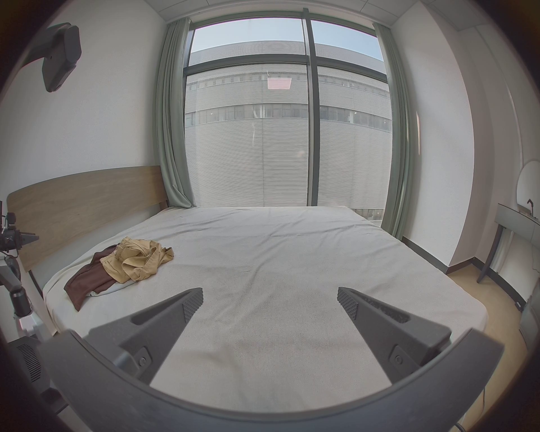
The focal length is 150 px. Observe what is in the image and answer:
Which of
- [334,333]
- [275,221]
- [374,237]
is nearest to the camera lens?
[334,333]

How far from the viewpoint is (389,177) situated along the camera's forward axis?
137.3 cm

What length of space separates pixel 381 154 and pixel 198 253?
193.5 centimetres

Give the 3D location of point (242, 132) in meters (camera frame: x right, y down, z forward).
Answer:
(-0.289, -0.878, 1.394)

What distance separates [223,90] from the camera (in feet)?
4.078

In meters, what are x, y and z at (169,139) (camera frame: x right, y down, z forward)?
(-1.012, -0.778, 1.193)

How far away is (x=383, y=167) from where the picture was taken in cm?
134.6

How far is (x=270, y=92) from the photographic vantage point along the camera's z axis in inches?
49.59

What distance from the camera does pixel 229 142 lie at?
142.2cm

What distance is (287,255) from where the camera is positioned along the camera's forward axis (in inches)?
24.48

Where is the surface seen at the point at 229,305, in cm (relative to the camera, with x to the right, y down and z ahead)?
(-11.7, 26.0, 37.5)

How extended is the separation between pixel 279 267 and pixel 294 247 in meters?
0.173

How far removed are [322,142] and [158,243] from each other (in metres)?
1.554

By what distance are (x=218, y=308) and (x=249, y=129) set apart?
1556 mm

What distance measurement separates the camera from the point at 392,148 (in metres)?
1.188

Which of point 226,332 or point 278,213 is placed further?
point 278,213

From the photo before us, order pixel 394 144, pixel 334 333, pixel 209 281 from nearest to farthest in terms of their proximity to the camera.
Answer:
pixel 334 333 < pixel 209 281 < pixel 394 144

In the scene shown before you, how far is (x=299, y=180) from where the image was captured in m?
1.538

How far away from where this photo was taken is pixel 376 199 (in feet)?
4.781

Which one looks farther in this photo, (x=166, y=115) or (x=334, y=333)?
(x=166, y=115)

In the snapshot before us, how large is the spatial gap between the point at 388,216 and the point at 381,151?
29.18 inches

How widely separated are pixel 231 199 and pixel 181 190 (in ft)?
1.791

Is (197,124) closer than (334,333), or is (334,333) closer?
(334,333)
